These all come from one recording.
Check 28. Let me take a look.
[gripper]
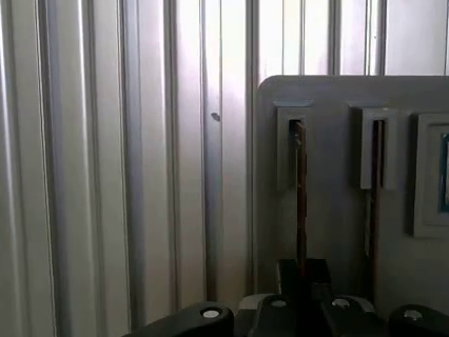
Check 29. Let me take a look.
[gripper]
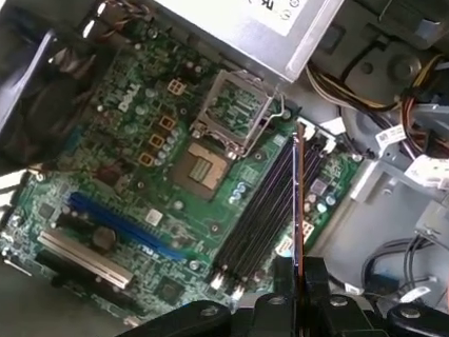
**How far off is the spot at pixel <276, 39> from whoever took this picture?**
The camera is 0.207 m from the spot at pixel <276, 39>.

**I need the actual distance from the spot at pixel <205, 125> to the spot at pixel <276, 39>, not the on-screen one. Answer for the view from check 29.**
~0.157 m

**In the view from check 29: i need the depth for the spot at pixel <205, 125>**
Looks like 0.355 m.

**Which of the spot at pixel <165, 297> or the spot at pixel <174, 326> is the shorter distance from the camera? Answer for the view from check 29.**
The spot at pixel <174, 326> is closer.

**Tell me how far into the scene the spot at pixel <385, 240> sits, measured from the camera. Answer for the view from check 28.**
I'd estimate 0.199 m.

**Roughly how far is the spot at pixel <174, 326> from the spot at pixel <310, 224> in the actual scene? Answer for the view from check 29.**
They're about 0.267 m apart.

